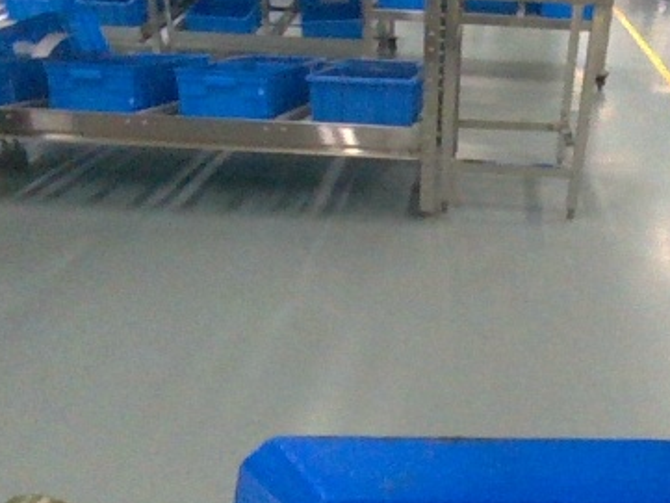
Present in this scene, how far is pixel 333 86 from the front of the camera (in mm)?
2533

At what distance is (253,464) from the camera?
73 millimetres

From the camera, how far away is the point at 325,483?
2.64 inches

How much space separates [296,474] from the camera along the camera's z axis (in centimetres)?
6.9
